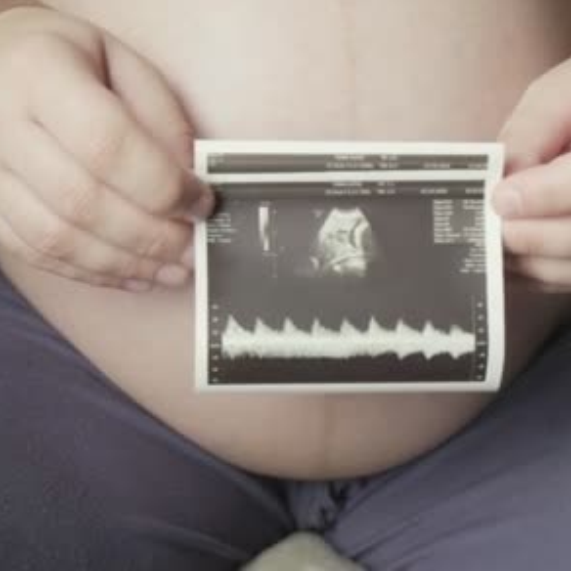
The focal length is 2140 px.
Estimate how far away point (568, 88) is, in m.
0.783
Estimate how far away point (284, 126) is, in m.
0.798
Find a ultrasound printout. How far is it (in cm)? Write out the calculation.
Position in the image: (349, 266)
Edge pixels: (196, 266), (497, 266)
Size in pixels = 497 - 196 = 301 px
Actual size ≈ 10.7 cm
Distance = focal length × actual size / size in pixels = 2140 × 10.7 / 301 = 76.1 cm
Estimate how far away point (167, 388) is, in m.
0.824
